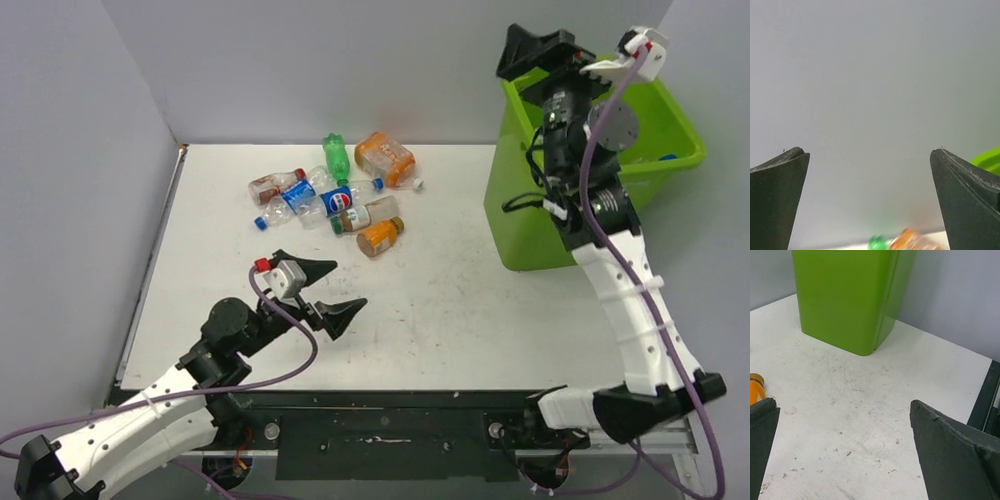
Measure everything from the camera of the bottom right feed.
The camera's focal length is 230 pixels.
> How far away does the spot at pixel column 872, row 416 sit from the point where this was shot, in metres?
0.468 metres
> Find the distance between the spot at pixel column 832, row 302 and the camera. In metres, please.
0.535 metres
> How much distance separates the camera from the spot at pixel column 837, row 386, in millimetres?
513 millimetres
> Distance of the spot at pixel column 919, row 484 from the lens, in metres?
0.382 metres
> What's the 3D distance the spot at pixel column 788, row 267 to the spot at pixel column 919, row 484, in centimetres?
77.1 centimetres
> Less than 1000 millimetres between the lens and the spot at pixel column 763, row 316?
Yes
